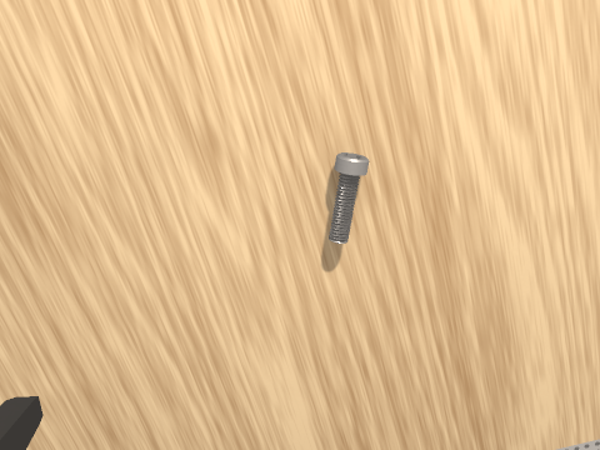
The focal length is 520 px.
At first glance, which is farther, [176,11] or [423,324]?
[423,324]

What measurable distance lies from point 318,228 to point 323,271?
0.048 ft

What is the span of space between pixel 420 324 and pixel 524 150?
0.206 ft

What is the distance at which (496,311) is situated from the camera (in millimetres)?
168

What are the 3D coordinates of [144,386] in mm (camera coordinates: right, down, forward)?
(-53, 55, 173)

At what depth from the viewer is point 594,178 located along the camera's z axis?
154 millimetres

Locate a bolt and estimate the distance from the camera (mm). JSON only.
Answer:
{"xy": [346, 194], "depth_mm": 146}

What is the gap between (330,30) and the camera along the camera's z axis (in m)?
0.137

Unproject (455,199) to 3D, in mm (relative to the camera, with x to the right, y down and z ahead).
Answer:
(46, -8, 155)

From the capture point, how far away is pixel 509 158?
151 mm

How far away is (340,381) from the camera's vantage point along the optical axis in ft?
0.576

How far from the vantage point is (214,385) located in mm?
174

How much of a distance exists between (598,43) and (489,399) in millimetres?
118

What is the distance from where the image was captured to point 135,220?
0.502 ft

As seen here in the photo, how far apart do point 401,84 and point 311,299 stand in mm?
71

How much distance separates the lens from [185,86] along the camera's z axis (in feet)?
0.461
